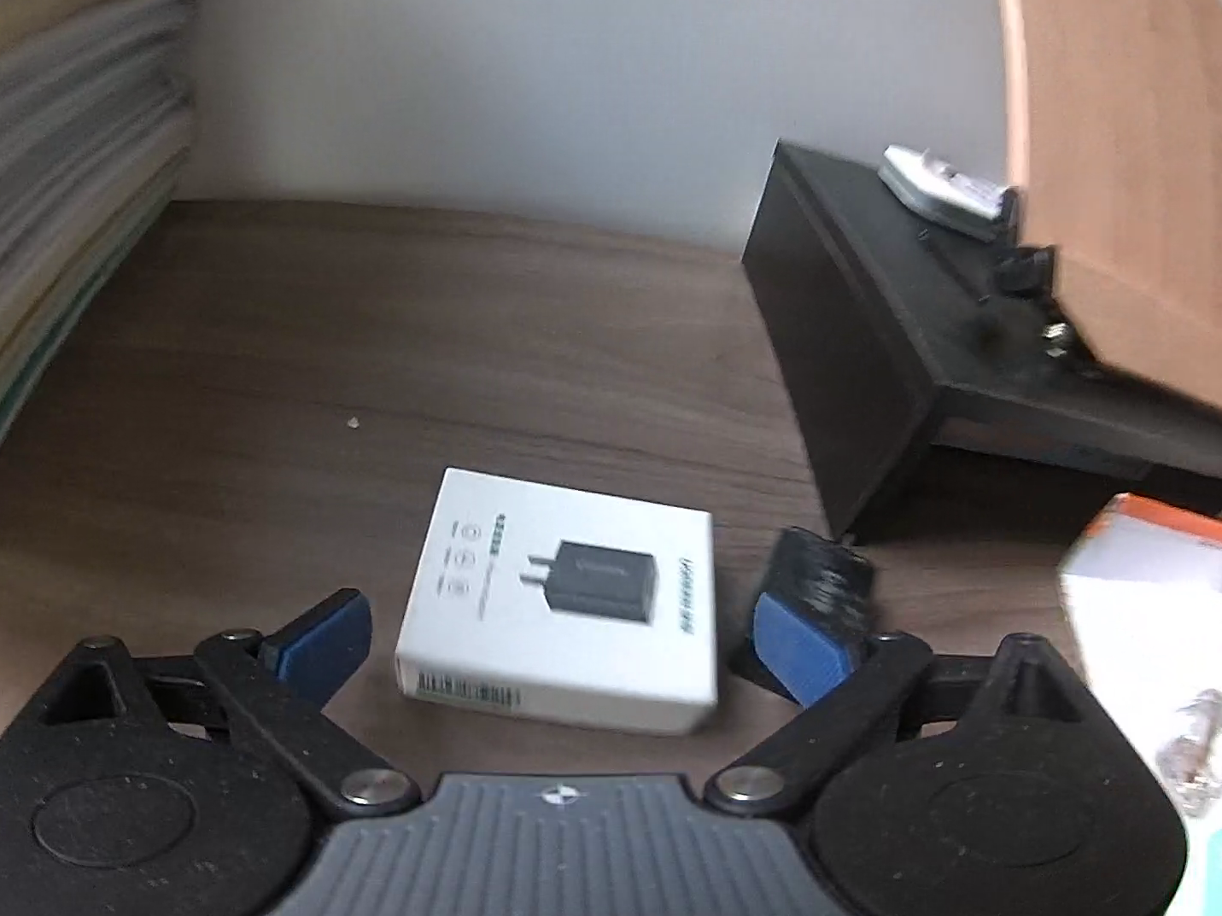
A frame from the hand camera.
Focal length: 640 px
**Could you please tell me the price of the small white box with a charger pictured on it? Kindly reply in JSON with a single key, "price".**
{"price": "cannot tell from the photo"}

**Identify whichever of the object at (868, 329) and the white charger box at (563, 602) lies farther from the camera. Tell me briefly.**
The object at (868, 329), by depth.

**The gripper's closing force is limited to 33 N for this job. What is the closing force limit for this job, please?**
The closing force limit is 33 N.

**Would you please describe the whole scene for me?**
A robotic gripper with blue-tipped fingers reaches over a brown wood-grain surface, with a white box showing a picture of a plug-in charger between its fingers. To the right are a dark, shiny object, a black stand-like piece with small items on top, and part of a light wooden panel. A stack of papers or folders sits at the left, and a pale wall is behind.

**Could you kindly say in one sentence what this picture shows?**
It shows a gripper with blue fingertips poised around a small white charger box on a brown wood-grain surface.

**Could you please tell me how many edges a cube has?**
Twelve edges

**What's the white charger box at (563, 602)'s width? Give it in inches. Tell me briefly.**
Around 3.0 inches, I'd say.

